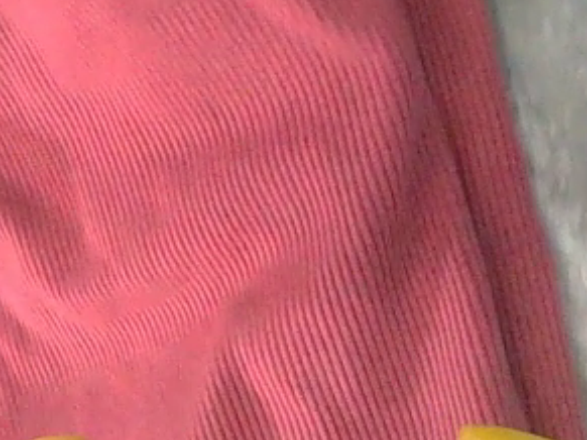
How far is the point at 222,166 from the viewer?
0.140 meters

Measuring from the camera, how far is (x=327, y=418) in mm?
137

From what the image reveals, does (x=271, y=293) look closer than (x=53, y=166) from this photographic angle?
Yes

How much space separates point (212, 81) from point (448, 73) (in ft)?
0.135

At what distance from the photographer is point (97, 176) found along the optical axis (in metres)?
0.153

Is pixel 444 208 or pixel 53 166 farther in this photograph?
pixel 53 166

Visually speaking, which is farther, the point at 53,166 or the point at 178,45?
the point at 53,166

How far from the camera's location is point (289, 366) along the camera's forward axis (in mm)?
136

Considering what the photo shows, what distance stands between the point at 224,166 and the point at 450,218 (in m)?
0.040

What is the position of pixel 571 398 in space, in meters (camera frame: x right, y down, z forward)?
(0.048, 0.030, 0.138)

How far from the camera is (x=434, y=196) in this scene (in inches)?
5.24

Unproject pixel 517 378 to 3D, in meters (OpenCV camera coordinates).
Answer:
(0.039, 0.027, 0.140)

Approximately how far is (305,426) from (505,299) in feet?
0.134

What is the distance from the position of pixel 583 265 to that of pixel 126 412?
9.3 cm

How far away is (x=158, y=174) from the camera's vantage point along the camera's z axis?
14.7cm

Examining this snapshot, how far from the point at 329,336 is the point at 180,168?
0.135 ft

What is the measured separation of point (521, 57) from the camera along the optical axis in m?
0.138

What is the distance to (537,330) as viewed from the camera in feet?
0.455

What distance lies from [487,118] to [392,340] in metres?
0.041

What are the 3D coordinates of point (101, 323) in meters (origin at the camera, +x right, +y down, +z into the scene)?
(-0.038, 0.021, 0.158)

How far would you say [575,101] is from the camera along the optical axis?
13.6cm
